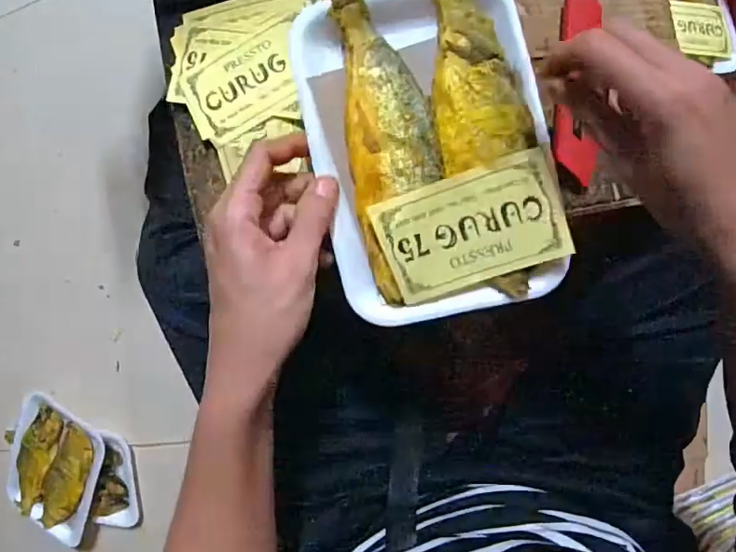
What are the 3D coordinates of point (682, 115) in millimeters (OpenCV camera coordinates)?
(127, -66, 202)

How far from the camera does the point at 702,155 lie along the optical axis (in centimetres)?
20.7

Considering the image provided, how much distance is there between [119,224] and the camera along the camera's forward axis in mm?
610

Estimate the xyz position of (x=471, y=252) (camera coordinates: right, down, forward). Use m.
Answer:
(0.056, -0.013, 0.309)

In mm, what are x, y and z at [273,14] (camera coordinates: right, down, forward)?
(-63, -175, 353)

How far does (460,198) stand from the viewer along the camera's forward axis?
300mm

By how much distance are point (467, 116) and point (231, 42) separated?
0.565 feet

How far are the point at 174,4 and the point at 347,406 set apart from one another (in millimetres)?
332

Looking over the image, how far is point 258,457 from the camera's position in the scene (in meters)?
0.31

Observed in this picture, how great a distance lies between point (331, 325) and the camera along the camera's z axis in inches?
18.01

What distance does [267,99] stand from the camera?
361mm

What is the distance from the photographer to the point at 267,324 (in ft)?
0.93

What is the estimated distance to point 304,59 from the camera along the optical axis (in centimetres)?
30.3

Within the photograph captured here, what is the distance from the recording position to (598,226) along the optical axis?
438 millimetres
